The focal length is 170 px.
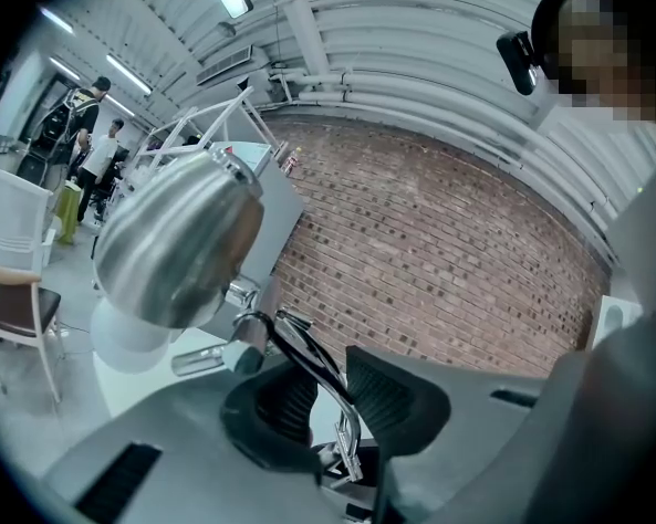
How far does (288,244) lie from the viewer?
1245mm

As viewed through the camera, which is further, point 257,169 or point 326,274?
point 326,274

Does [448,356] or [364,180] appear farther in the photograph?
[364,180]

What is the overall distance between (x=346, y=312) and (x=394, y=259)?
46.7cm

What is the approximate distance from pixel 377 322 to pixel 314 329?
422 mm

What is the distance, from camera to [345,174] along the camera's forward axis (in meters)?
1.250

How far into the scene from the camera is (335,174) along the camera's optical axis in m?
1.271

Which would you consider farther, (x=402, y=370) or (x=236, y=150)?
(x=236, y=150)

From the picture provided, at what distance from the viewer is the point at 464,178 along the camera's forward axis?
101.7 centimetres

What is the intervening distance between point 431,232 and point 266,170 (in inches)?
42.09

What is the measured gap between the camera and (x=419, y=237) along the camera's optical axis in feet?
3.388

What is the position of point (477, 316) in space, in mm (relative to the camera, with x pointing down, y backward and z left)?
(355, -848, -981)

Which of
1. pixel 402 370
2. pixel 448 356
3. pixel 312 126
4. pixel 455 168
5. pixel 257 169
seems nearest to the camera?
pixel 402 370

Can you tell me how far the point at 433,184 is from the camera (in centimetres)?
106.9

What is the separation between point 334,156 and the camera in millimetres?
1312

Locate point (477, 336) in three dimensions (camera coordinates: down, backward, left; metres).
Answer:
(0.488, -0.823, -0.985)

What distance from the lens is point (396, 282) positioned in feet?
3.343

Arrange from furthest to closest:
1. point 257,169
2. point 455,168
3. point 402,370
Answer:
point 455,168, point 257,169, point 402,370

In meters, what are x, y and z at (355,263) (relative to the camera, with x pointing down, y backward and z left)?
(0.011, -1.103, -0.185)

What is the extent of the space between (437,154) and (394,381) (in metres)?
1.659

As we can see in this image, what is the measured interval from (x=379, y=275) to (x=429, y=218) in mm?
540

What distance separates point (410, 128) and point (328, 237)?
1.280 meters

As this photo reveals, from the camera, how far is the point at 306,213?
4.134 feet
